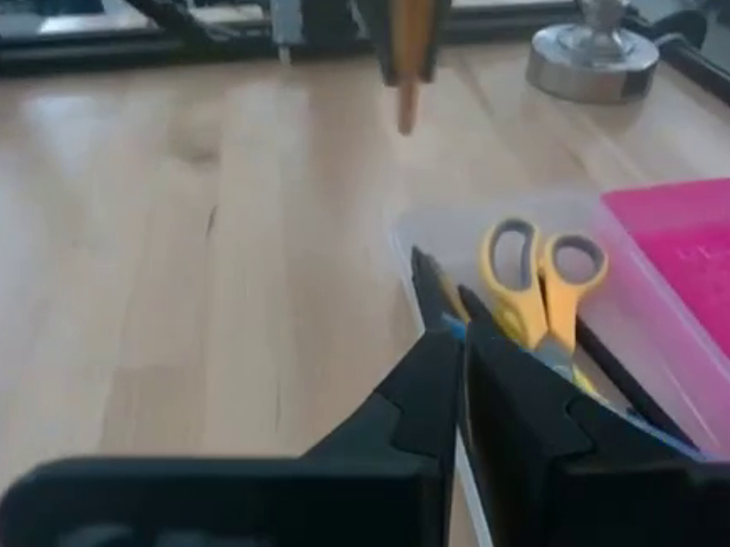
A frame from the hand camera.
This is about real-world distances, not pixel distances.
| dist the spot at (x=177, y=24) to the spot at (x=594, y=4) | 431 mm |
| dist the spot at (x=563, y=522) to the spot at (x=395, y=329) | 250 mm |
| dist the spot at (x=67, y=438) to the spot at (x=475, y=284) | 227 mm |
